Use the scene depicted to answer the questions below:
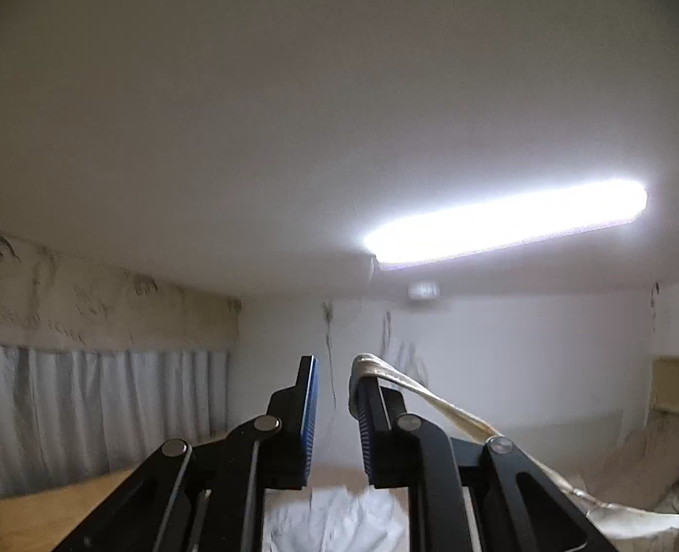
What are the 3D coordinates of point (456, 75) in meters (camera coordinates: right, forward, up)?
(0.095, 0.189, 0.162)

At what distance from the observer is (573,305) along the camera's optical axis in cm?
111.9

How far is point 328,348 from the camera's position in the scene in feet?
4.354

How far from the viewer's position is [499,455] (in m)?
0.061

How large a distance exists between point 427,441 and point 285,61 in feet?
0.808

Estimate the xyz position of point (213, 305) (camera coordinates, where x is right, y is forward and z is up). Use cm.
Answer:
(-55.2, 124.0, -12.8)

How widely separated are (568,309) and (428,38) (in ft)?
4.744

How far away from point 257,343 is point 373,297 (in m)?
0.597

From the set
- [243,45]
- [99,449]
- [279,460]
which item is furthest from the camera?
[99,449]

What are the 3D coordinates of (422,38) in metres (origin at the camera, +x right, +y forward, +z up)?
(0.060, 0.159, 0.169)

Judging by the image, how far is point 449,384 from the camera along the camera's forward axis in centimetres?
119.0

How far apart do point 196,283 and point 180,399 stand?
0.481m

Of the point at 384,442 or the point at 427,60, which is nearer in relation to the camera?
the point at 384,442

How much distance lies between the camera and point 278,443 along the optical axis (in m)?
0.074

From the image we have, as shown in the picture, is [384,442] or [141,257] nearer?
[384,442]

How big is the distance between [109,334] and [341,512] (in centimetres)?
90.5

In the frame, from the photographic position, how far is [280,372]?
4.412 feet

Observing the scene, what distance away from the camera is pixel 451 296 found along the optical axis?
1253 millimetres

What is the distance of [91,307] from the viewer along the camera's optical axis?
0.628 meters

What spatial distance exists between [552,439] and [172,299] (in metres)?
1.762

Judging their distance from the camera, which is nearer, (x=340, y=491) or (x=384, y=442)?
(x=384, y=442)

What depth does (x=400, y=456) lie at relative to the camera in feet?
0.232

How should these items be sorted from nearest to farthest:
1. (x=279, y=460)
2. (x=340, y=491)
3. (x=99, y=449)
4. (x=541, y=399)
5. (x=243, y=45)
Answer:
(x=279, y=460)
(x=243, y=45)
(x=99, y=449)
(x=340, y=491)
(x=541, y=399)
